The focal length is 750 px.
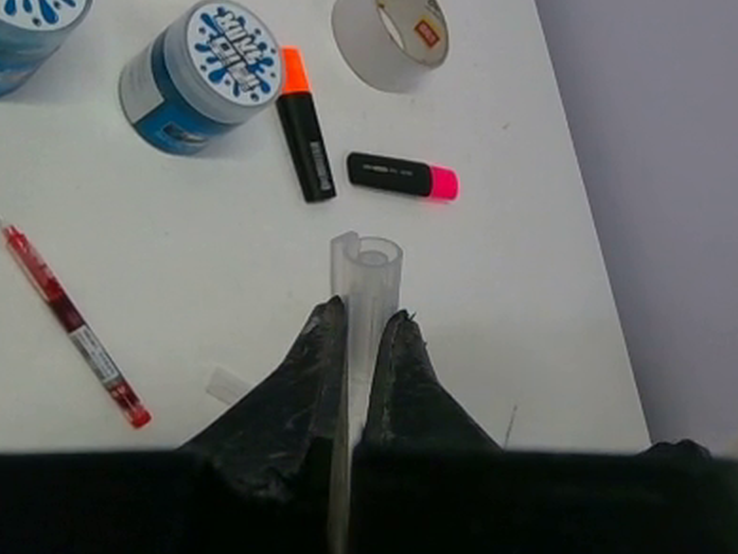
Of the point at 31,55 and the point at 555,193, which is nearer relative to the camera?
the point at 31,55

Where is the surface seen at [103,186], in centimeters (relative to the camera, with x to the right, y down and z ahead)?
(-14.0, -4.8, 39.6)

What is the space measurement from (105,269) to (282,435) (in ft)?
1.07

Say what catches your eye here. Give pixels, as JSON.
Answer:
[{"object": "clear pen cap", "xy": [364, 277]}]

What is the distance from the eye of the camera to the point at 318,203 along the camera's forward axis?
50.2 cm

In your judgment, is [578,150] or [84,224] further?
[578,150]

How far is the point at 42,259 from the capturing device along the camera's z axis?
362 millimetres

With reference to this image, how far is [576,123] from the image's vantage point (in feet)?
2.69

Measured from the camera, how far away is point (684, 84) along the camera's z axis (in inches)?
28.91

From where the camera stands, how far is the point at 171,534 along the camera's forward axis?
41 millimetres

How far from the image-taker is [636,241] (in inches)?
30.79

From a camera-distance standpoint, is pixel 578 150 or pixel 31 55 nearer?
pixel 31 55

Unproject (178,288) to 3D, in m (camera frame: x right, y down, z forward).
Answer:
(-0.104, 0.006, 0.413)

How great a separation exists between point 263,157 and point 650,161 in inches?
18.30

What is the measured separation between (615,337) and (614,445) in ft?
0.37

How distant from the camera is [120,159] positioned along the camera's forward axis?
40.6cm

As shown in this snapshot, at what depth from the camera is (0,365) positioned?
1.122 ft

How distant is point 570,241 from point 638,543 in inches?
28.39
